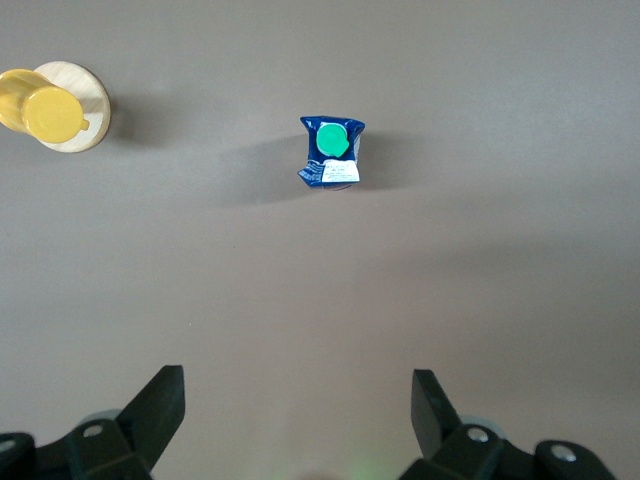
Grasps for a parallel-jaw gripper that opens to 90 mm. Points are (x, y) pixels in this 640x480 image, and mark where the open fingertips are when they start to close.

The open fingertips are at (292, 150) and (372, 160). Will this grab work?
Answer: Yes

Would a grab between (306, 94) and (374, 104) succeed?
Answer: No

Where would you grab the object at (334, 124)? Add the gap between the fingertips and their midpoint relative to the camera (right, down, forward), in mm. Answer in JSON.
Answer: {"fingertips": [[299, 151], [366, 155]], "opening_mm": 73, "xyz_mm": [11, -98, 422]}

